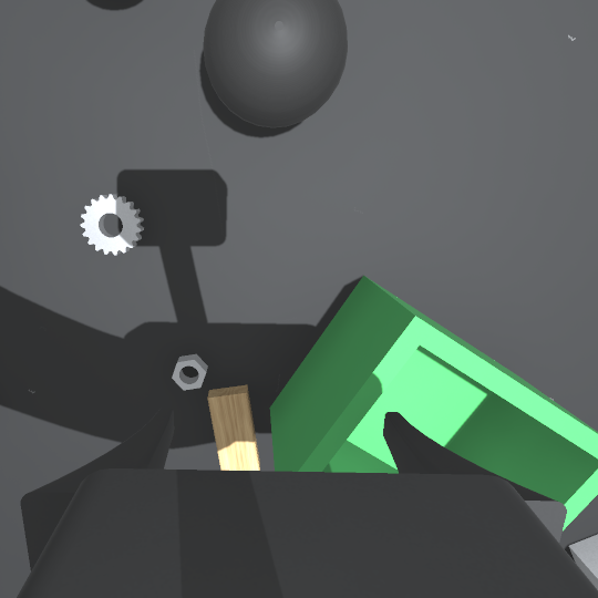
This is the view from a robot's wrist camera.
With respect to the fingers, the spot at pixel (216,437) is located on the left.
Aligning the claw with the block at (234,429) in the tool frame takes 2 centimetres to the left and 4 centimetres down.
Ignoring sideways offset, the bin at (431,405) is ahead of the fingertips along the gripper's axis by 7 centimetres.
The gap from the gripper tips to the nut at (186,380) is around 9 centimetres.
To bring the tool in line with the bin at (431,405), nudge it right.
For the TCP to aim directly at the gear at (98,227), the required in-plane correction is 8 centimetres to the left and 6 centimetres up.
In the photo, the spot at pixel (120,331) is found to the left of the gripper.
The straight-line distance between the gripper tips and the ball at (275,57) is 13 centimetres.
